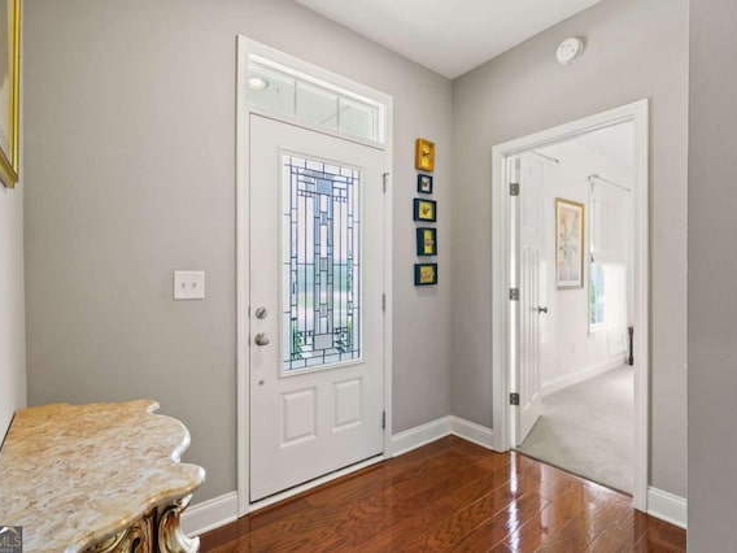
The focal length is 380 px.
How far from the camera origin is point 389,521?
6.38 feet

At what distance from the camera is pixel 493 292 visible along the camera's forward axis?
2.77 metres

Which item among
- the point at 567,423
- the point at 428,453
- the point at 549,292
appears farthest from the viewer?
the point at 549,292

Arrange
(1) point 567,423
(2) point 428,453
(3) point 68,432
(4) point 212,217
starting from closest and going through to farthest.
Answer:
1. (3) point 68,432
2. (4) point 212,217
3. (2) point 428,453
4. (1) point 567,423

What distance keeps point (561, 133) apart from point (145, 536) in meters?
2.72

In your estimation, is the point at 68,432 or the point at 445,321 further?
the point at 445,321

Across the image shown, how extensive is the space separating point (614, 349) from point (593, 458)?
3.12 meters

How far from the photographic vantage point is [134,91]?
166 centimetres

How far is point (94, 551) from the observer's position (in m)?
0.71

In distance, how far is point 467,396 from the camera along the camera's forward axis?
295 centimetres

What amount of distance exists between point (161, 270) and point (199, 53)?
1065 millimetres

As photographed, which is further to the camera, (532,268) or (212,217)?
(532,268)

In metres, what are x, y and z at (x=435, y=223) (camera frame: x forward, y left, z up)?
(2.94, -0.51, 0.40)

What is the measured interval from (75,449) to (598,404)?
409cm

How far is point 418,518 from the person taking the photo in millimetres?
1970

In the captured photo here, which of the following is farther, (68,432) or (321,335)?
(321,335)

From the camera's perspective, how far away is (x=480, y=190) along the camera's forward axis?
9.39 ft

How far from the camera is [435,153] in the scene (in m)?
2.93

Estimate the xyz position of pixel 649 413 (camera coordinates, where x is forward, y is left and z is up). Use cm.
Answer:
(206, -148, -72)

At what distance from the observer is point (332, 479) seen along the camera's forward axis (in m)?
2.30

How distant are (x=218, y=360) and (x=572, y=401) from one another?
3.43 m

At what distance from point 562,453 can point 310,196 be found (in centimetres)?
244

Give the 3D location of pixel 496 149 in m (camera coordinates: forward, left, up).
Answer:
(2.74, -0.90, 0.90)
